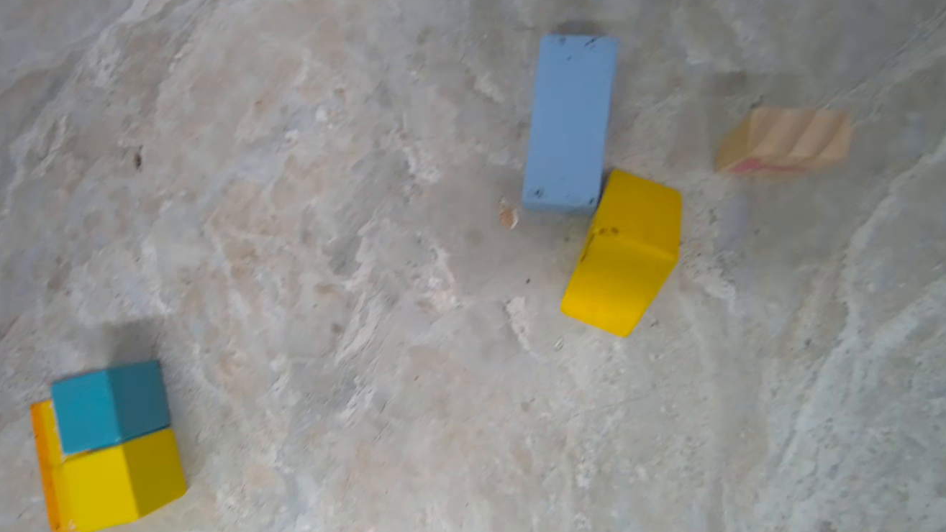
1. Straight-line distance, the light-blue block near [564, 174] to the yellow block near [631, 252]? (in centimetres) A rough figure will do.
Around 4 cm, point to point.
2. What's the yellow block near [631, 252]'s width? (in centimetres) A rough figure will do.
I'd put it at 3 cm.
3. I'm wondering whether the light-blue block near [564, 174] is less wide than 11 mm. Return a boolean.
false
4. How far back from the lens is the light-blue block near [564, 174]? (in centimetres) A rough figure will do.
Around 19 cm.
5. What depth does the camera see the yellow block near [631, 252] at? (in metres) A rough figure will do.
Looks like 0.17 m.
